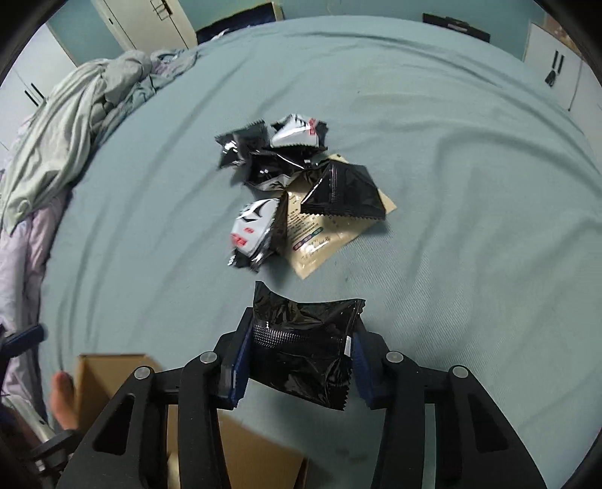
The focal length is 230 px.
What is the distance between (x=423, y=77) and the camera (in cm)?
21.7

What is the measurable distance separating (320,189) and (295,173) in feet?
0.113

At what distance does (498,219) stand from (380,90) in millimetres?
198

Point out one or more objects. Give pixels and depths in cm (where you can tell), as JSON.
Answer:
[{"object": "flat tan sachet", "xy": [320, 240], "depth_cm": 16.6}, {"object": "rumpled grey blanket", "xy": [75, 124]}, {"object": "crinkled black snack packet", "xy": [304, 349], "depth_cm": 9.4}, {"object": "black pyramid-shaped packet", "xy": [345, 191], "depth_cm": 14.0}, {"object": "teal bed sheet", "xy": [470, 188], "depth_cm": 15.4}]

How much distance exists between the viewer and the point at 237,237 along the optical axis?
0.490 feet

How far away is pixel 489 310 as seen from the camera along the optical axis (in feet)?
0.398

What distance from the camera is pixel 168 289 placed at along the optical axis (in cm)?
17.9

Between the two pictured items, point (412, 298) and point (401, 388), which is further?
point (412, 298)

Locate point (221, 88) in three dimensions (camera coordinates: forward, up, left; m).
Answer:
(0.294, 0.273, 0.130)

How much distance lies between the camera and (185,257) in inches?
7.34

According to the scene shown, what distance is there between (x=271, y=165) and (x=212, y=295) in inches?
4.34

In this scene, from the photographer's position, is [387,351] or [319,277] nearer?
[387,351]

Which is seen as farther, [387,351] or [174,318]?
[174,318]

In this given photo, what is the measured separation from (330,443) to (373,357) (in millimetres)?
94

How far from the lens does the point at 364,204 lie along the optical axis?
0.141m

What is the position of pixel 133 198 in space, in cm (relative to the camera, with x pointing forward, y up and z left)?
(23.7, 7.3, 21.6)

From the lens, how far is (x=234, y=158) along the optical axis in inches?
7.37

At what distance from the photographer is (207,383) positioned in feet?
0.215
